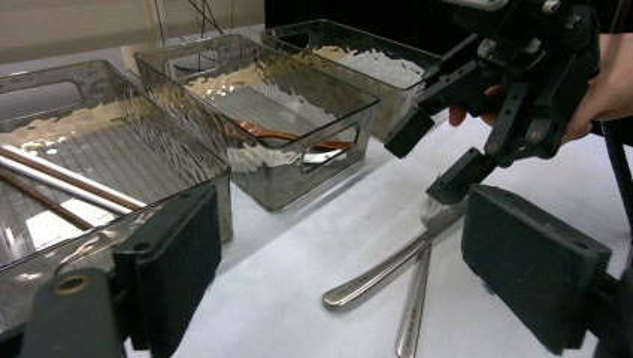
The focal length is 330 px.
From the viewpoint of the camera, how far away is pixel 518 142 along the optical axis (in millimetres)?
189

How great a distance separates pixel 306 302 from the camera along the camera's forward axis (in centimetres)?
24.4

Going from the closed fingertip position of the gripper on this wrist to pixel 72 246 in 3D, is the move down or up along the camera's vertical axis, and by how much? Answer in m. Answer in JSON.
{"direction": "down", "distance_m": 0.030}

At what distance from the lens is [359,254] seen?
28.2 centimetres

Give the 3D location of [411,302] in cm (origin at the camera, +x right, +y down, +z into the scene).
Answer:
(7.3, 9.5, 24.9)

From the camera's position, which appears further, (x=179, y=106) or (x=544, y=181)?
(x=544, y=181)

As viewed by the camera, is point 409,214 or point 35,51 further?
point 35,51

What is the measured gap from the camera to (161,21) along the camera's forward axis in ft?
4.805

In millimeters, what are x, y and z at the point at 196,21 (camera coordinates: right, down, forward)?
(-585, -771, 1572)

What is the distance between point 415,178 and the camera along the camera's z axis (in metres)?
0.371

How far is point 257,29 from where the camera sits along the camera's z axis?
179.8cm

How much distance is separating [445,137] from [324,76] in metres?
0.191

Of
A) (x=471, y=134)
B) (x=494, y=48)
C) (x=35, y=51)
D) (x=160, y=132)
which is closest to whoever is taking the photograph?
(x=494, y=48)

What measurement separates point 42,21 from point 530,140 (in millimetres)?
1612

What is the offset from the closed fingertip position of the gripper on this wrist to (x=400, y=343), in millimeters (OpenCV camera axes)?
(49, 107, 111)

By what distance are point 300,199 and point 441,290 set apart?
0.496ft

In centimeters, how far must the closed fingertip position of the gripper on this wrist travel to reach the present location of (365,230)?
19.8

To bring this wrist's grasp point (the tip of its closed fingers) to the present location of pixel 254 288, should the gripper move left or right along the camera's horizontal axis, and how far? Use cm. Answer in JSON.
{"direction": "left", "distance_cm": 5.7}

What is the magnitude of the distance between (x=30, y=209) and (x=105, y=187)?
0.197 feet

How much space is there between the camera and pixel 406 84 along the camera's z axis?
1.708ft

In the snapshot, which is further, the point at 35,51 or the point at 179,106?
the point at 35,51

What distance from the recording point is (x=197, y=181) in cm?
29.5

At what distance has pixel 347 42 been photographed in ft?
1.867

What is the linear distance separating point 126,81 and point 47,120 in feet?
0.362

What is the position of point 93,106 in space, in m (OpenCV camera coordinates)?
(-0.263, -0.086, 0.379)

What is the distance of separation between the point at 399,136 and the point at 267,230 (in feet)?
0.461

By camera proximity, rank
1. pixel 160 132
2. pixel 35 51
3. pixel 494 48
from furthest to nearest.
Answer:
pixel 35 51 > pixel 160 132 > pixel 494 48
